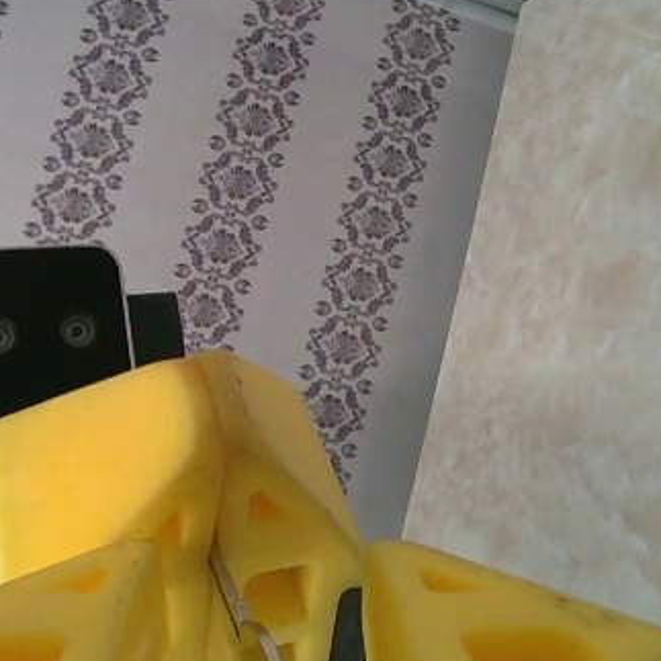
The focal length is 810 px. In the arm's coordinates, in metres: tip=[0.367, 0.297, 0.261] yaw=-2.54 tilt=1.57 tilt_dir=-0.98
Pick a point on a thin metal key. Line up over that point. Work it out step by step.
Thin metal key: pixel (230, 584)
Where the gripper would land: (265, 578)
Gap right in the image ≈ -0.007 m
Gap up in the image ≈ 0.005 m
Image right, in the arm's axes = (cos(yaw), sin(yaw)) = (cos(-2.54), sin(-2.54)) = (-0.824, -0.566)
Image up, in the arm's axes = (-sin(yaw), cos(yaw)) = (0.566, -0.824)
Move = gap right · image right + gap up · image up = -0.007 · (-0.824, -0.566) + 0.005 · (0.566, -0.824) = (0.009, 0.000) m
Goal = tip + move = (0.367, 0.297) + (0.009, 0.000) = (0.376, 0.297) m
Length of the move = √(0.009² + 0.000²) = 0.009 m
Lined up before moving (within 0.02 m)? 0.009 < 0.02, so yes
